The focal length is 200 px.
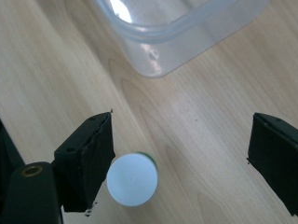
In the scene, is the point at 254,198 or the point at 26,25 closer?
the point at 254,198

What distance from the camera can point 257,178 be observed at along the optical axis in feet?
0.669

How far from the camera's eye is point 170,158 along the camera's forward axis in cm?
21.2

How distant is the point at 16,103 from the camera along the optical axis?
0.757 feet

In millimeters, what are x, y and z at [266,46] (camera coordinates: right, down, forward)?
(139, -78, 228)

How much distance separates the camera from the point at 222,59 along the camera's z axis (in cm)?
22.8

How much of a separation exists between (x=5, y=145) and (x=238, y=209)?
0.318 meters

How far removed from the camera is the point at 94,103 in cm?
22.6

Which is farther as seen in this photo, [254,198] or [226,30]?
[226,30]

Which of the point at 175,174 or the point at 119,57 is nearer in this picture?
the point at 175,174

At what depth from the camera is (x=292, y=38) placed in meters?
0.228

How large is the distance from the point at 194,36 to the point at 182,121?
0.332ft

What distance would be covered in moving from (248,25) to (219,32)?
3.7 centimetres

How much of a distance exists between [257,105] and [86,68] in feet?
0.644

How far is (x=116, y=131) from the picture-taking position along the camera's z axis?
21.9 cm

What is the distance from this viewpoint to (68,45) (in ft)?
0.785

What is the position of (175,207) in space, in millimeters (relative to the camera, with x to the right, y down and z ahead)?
(27, 97, 203)

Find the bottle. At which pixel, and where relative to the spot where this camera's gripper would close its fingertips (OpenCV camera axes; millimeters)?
(132,178), offset (-29, 46, 48)
